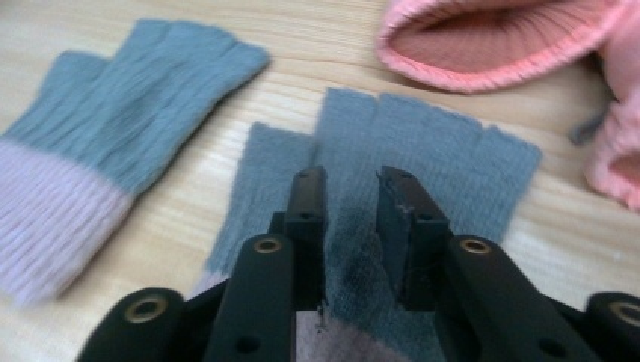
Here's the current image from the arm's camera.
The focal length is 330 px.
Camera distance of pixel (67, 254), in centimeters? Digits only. 12.5
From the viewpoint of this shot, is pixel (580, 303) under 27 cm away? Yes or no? Yes
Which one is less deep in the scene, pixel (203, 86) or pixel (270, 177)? pixel (270, 177)
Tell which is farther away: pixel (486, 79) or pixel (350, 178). pixel (486, 79)
